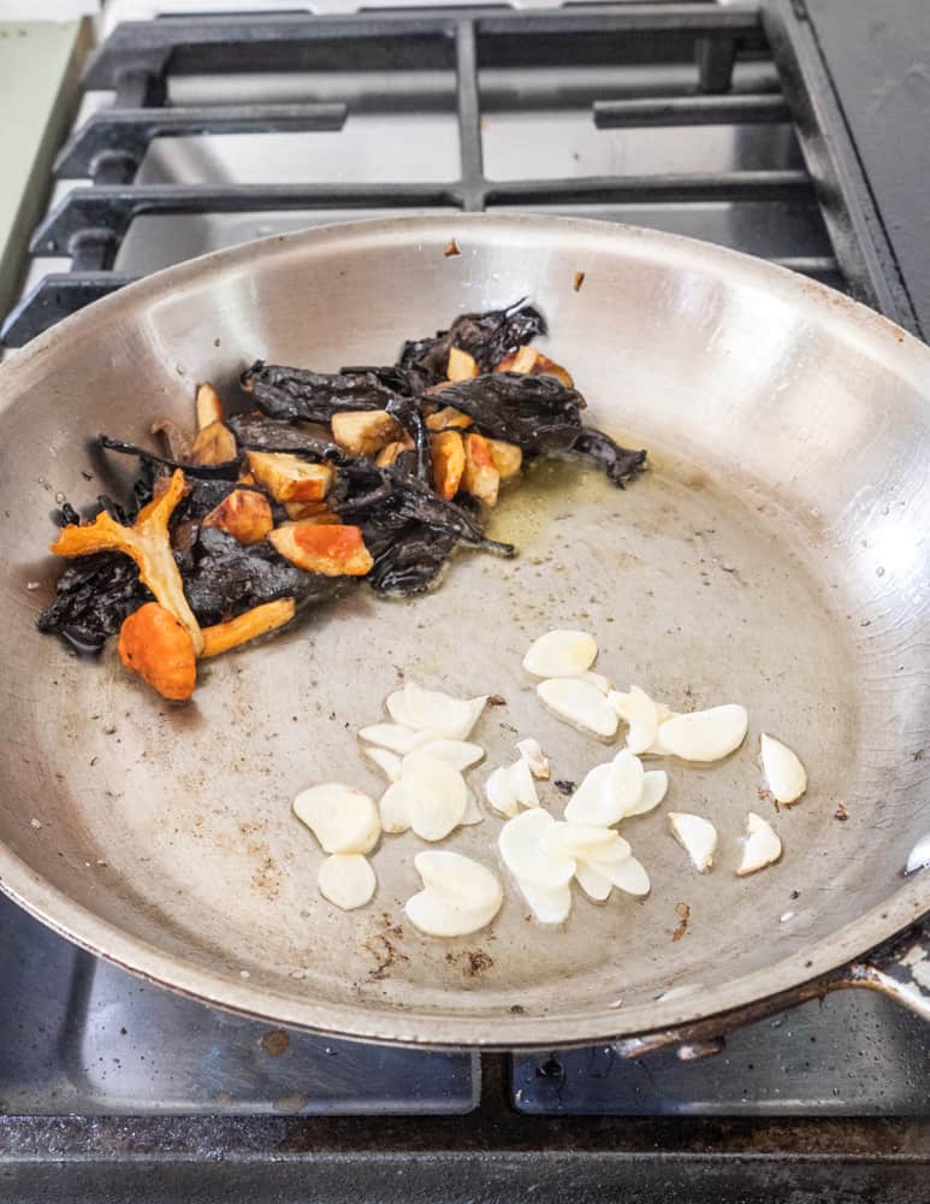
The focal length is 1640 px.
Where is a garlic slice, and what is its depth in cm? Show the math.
Position in the image: (452, 895)
Edges: (409, 898), (502, 901)
Size in the image = √((502 − 409)² + (901 − 898)²) = 93 px
Real size ≈ 2.5 cm
Distance = focal length × real size / size in the image = 1640 × 2.5 / 93 = 44.1 cm
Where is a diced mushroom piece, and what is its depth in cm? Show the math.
Position in the image: (141, 550)
Edges: (100, 512), (201, 635)
Size in the image = √((201 − 100)² + (635 − 512)²) = 159 px
Real size ≈ 4.8 cm
Distance = focal length × real size / size in the image = 1640 × 4.8 / 159 = 49.5 cm
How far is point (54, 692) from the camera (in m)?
0.478
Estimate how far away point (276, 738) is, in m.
0.476
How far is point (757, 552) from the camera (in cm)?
52.9
